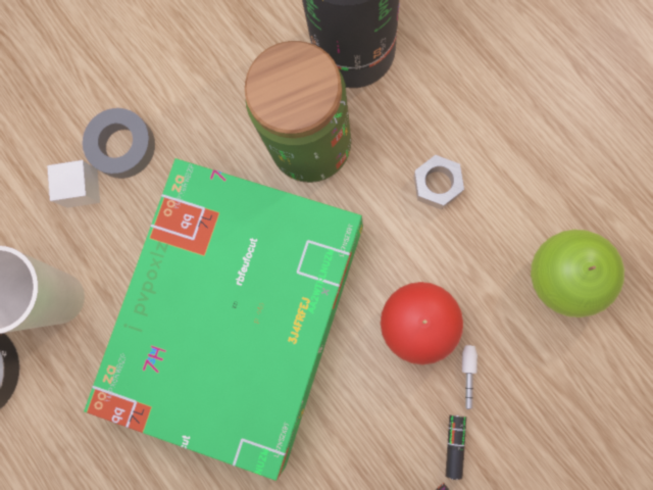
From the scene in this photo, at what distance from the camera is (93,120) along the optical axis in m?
0.59

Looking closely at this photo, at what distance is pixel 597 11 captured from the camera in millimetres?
591

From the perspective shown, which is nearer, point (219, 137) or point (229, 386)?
point (229, 386)

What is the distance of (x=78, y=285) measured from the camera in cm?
57.6

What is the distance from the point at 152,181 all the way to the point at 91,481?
26.7 centimetres

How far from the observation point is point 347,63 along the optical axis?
544 mm

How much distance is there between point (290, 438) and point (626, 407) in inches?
10.99

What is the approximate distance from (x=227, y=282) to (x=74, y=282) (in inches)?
5.91

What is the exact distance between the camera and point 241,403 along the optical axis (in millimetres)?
506

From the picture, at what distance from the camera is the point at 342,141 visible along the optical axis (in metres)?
0.52

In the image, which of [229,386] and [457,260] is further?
[457,260]

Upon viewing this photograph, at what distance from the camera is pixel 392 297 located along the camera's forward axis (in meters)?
0.52

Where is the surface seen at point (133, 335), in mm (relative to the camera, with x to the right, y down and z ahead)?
(-154, 72, 520)

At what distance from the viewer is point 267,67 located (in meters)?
0.46

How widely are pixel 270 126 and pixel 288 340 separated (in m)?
0.17

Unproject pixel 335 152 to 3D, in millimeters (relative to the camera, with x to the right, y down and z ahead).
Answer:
(7, -74, 524)

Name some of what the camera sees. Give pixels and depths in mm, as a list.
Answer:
- plug (469, 369): 542 mm
- cup (49, 293): 507 mm
- jar (300, 109): 452 mm
- box (227, 317): 517 mm

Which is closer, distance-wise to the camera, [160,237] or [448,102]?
[160,237]
